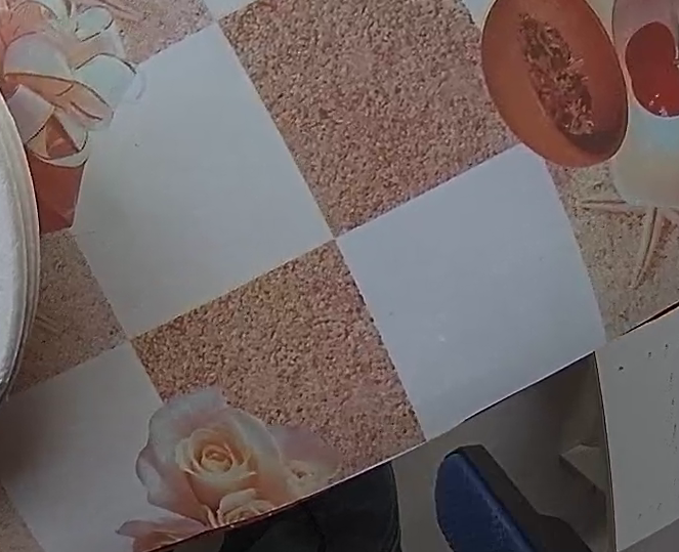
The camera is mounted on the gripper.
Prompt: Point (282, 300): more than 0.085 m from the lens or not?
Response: yes

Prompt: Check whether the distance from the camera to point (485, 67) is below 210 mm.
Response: yes

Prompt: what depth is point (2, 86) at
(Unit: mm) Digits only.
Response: 152

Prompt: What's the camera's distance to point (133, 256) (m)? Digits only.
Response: 0.165

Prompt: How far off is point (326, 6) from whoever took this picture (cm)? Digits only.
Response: 15.7

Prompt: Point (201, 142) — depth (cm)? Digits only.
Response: 16.1

